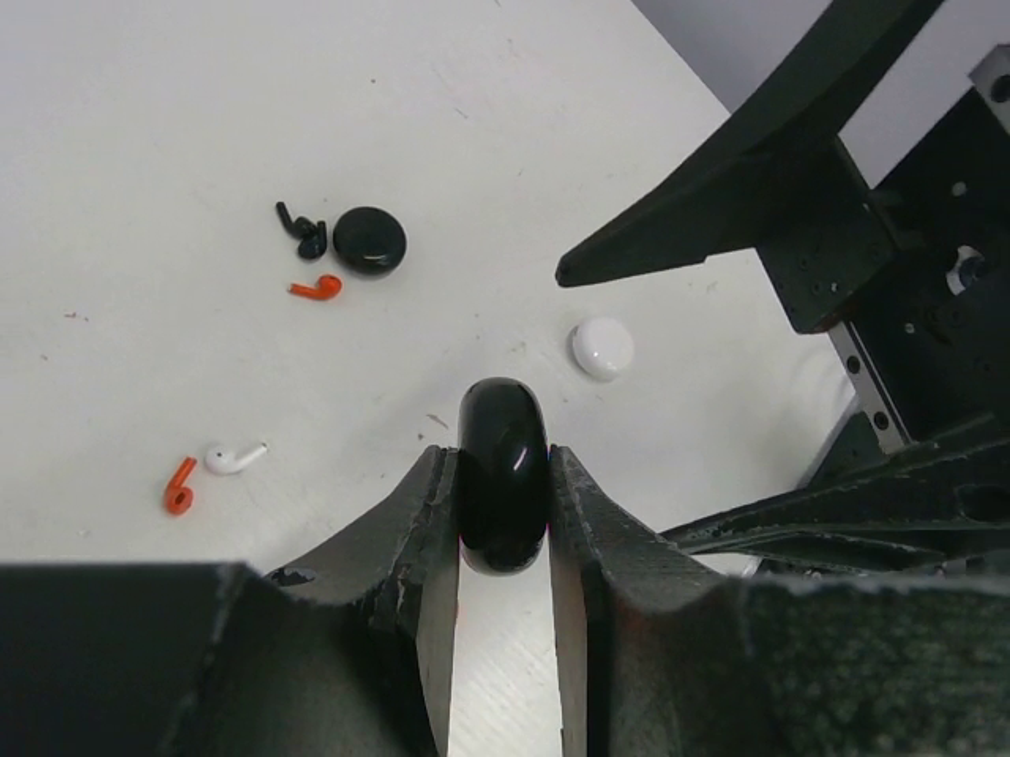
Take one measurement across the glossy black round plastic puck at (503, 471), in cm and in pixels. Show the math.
Physical size ≈ 4.7 cm
Edge pixels: (503, 377), (503, 574)
Size in pixels = 574 − 377 = 197 px
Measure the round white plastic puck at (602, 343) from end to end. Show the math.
Physical size ≈ 5.1 cm
Edge pixels: (602, 317), (602, 382)
Size in pixels = 382 − 317 = 65 px
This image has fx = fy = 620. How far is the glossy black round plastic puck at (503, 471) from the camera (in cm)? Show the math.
Distance = focal length × physical size ÷ size in pixels = 620 × 4.7 ÷ 197 = 14.8 cm
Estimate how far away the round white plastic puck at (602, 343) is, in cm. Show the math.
Distance = focal length × physical size ÷ size in pixels = 620 × 5.1 ÷ 65 = 48.6 cm
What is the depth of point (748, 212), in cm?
20.1
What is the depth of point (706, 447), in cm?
48.6
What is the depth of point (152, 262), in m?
0.369
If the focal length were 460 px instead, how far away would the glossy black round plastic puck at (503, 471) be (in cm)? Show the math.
Distance = focal length × physical size ÷ size in pixels = 460 × 4.7 ÷ 197 = 11.0 cm
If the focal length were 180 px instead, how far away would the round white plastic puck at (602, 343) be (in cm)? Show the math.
Distance = focal length × physical size ÷ size in pixels = 180 × 5.1 ÷ 65 = 14.1 cm
